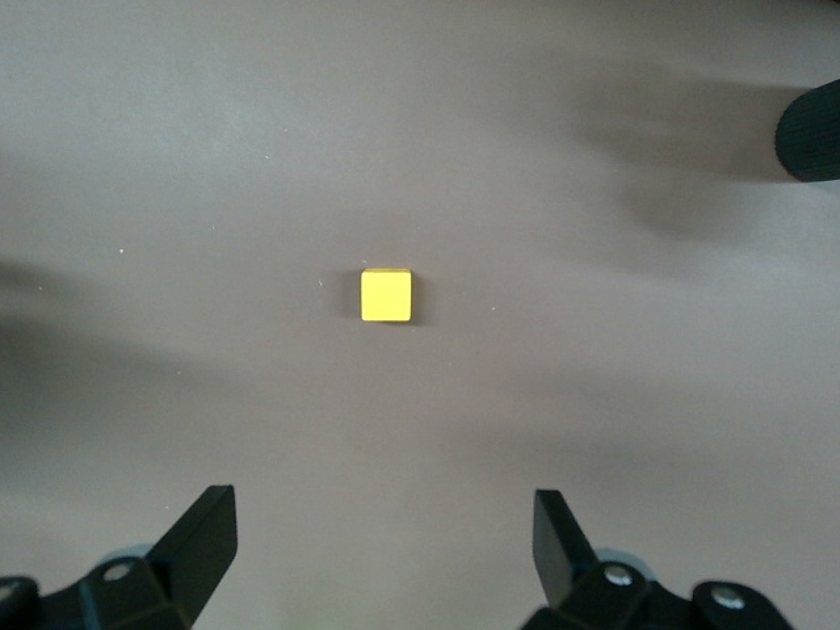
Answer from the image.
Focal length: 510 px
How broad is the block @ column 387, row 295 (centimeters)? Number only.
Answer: 5.2
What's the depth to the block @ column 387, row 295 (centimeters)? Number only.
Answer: 51.4
